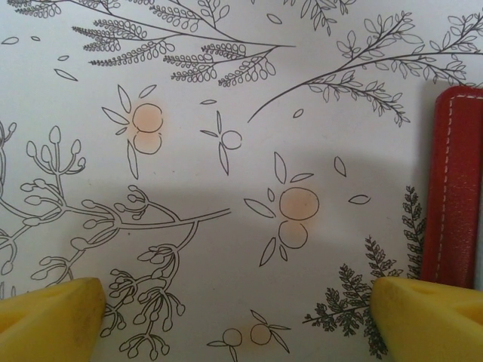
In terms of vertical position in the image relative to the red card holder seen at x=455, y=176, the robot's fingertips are further down.
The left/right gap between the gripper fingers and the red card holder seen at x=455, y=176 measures 6 cm to the right.
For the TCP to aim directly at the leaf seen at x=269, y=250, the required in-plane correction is 1 cm to the right and 1 cm up.
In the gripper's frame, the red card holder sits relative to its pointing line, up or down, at 3 cm up.
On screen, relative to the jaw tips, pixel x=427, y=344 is lower.
